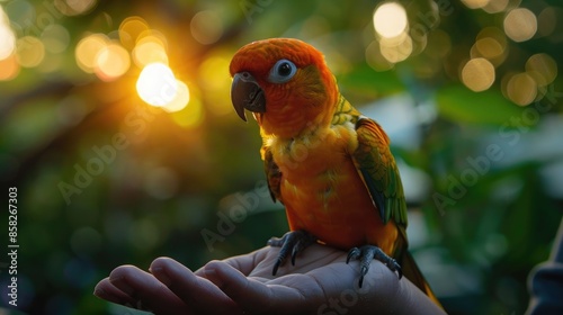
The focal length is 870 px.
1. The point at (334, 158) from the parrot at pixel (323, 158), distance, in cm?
0.7 cm
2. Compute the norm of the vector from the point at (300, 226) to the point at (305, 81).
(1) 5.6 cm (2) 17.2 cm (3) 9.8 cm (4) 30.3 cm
3
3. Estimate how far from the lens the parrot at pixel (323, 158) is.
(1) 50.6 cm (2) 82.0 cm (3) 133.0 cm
1
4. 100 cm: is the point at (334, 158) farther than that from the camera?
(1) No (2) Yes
1
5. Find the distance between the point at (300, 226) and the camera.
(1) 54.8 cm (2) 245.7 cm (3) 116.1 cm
1
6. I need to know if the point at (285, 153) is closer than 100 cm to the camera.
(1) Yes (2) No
1
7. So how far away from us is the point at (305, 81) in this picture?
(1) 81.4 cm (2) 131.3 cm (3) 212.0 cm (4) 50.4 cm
4
